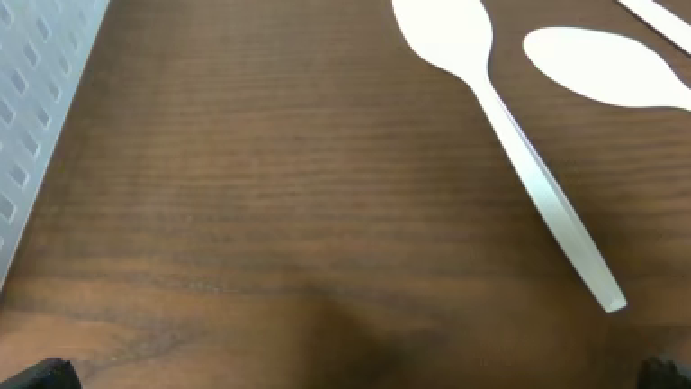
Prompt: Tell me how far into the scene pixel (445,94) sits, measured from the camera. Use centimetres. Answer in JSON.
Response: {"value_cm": 23.8}

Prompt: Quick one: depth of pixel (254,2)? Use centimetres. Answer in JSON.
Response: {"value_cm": 27.4}

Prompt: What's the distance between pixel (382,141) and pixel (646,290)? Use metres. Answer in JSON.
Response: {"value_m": 0.107}

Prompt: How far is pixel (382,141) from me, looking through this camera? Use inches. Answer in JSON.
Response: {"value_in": 9.0}

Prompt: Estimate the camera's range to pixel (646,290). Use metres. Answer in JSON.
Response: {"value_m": 0.191}

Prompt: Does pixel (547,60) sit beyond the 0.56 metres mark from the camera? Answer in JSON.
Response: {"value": false}

